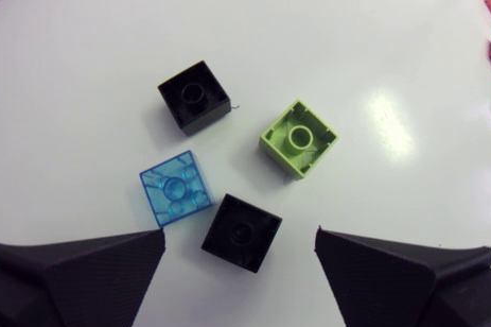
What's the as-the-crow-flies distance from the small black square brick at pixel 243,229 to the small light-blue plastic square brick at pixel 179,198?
4 centimetres
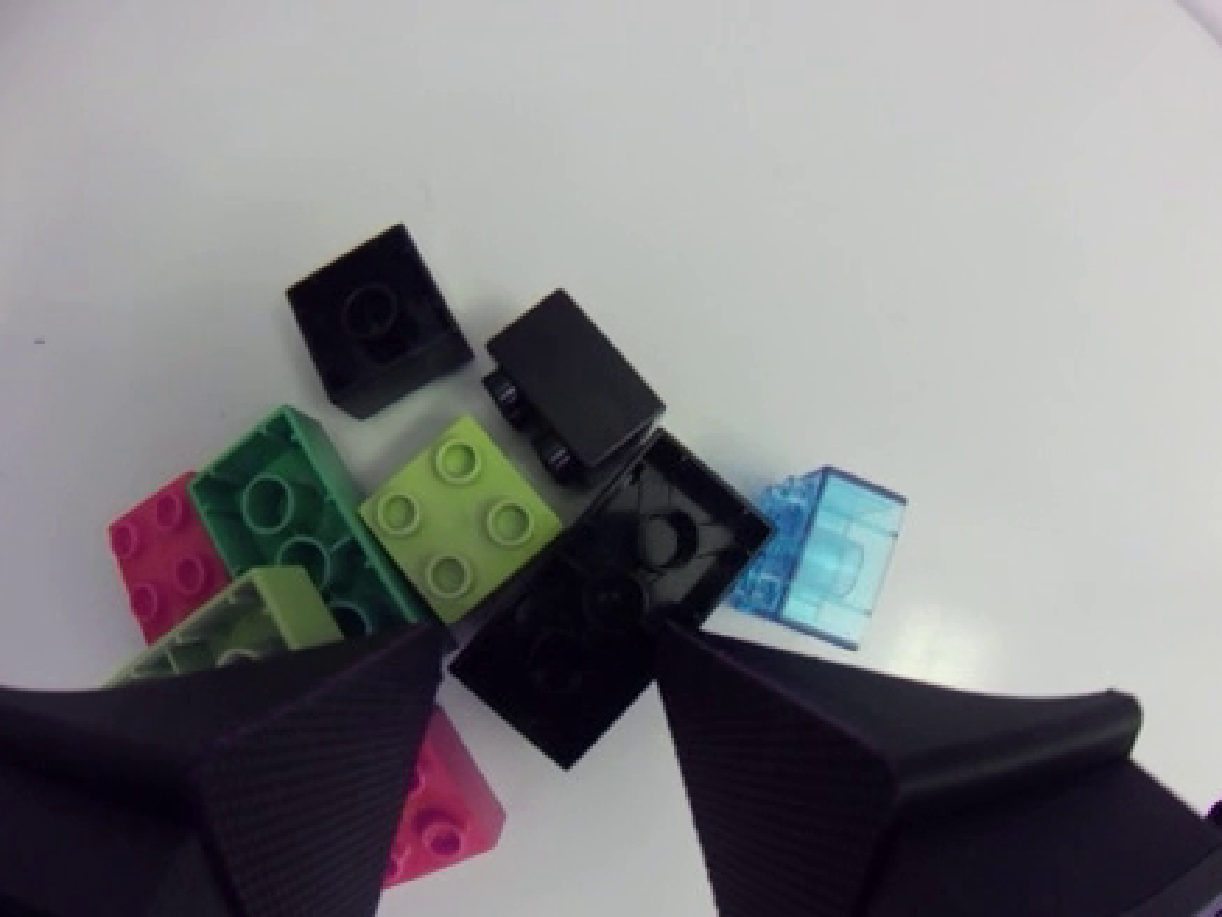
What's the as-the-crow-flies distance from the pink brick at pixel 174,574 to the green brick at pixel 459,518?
7 centimetres
